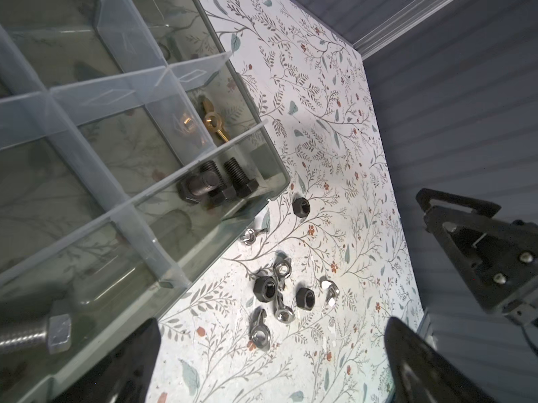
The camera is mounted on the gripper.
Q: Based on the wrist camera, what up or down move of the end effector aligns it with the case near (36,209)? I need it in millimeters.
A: 20 millimetres up
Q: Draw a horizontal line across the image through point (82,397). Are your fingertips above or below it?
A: above
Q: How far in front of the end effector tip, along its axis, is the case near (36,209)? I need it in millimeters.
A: approx. 62 millimetres
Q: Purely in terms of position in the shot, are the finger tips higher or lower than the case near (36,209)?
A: lower
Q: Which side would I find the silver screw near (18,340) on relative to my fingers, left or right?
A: left
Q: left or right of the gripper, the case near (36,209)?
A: left
